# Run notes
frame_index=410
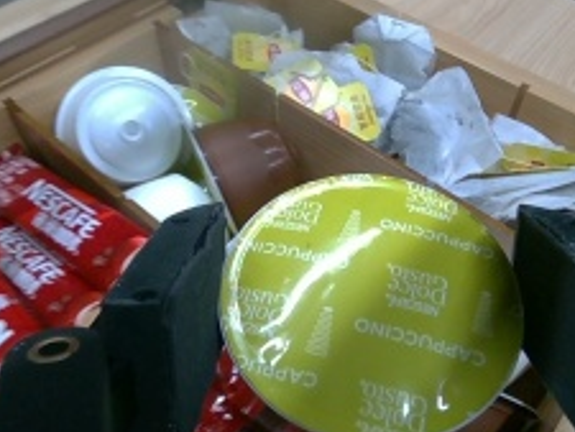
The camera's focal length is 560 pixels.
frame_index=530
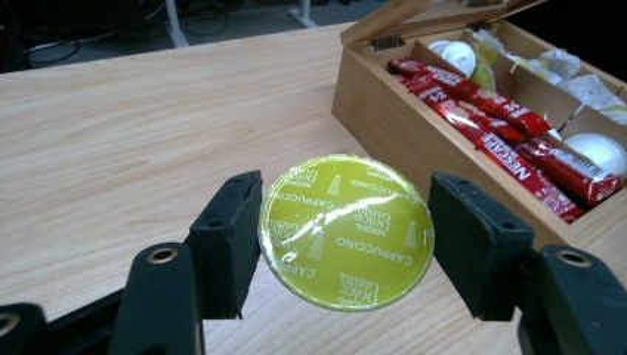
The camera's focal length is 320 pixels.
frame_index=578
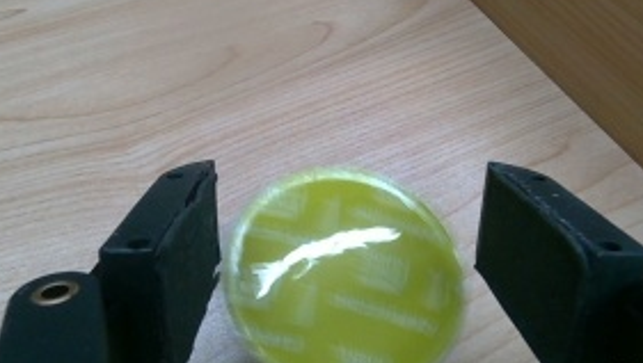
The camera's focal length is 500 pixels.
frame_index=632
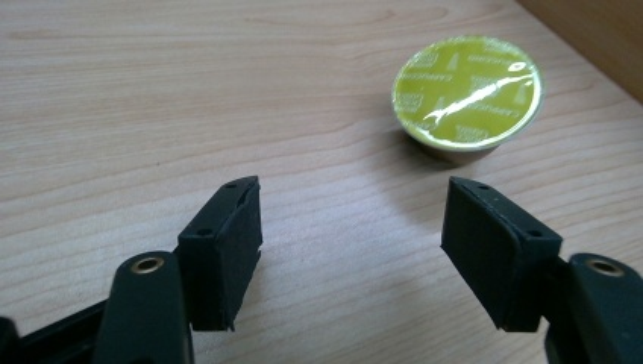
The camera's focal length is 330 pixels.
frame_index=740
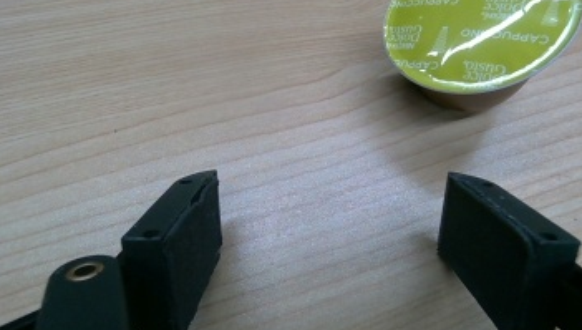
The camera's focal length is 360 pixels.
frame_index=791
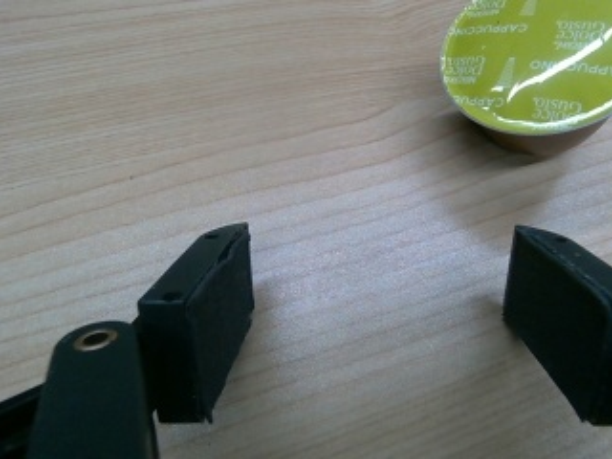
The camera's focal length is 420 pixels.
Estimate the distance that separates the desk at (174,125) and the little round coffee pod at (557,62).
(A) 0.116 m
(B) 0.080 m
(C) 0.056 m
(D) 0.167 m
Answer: A
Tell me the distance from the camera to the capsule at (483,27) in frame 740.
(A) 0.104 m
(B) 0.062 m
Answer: A
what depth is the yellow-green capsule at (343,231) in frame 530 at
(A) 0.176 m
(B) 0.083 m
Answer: B
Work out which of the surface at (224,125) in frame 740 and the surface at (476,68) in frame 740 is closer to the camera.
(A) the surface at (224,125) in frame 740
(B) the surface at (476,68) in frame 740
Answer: B
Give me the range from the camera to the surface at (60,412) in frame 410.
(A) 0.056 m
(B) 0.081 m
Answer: A
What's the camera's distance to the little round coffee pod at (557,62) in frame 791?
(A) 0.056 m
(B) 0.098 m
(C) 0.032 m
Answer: B
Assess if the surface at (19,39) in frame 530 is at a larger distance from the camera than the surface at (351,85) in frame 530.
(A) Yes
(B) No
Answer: A
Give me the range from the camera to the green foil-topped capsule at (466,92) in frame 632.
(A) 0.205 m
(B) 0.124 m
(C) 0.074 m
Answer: B
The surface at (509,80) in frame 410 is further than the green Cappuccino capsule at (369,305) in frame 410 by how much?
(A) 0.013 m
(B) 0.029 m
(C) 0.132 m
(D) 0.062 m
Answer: C
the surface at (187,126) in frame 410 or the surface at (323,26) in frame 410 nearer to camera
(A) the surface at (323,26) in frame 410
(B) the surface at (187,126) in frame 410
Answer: B
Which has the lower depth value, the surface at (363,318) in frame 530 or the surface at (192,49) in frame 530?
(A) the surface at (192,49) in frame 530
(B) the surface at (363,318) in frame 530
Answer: B
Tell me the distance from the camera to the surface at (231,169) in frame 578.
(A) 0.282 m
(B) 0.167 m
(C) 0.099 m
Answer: B
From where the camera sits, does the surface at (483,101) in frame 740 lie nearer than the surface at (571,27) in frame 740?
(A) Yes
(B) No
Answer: B
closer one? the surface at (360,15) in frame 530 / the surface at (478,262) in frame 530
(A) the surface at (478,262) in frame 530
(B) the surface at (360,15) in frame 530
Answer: A
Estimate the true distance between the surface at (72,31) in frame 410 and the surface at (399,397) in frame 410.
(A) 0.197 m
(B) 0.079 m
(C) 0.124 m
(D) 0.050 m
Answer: A
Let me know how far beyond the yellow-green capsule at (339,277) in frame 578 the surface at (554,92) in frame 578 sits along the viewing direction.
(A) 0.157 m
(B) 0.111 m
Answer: B
